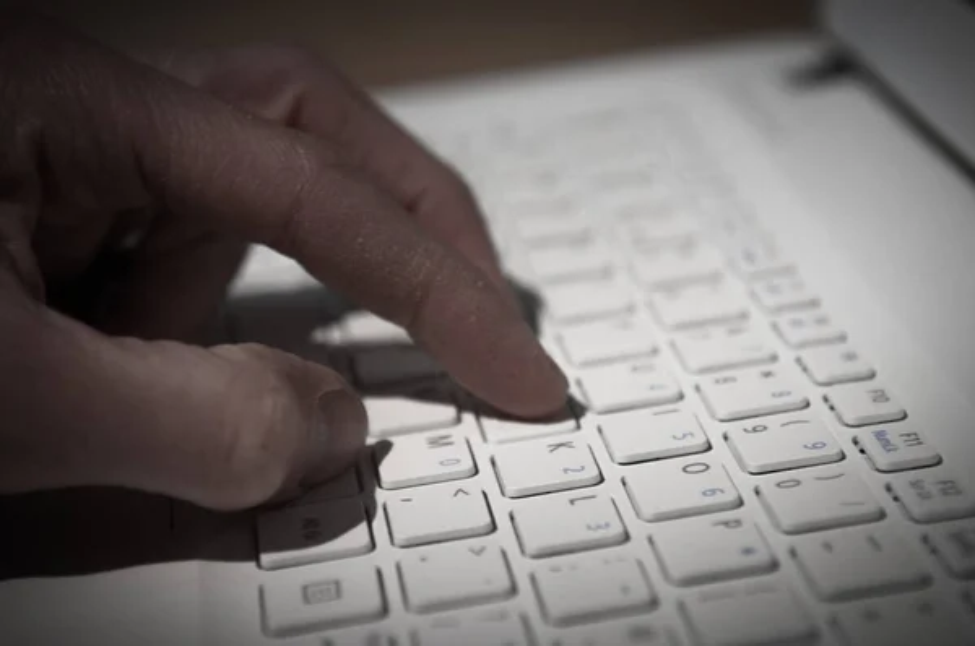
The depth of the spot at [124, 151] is 8.6 inches.
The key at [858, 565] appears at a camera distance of 7.9 inches.
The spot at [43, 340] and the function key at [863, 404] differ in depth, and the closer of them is the spot at [43, 340].
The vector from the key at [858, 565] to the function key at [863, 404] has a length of 1.2 inches.
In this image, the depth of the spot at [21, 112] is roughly 8.5 inches.
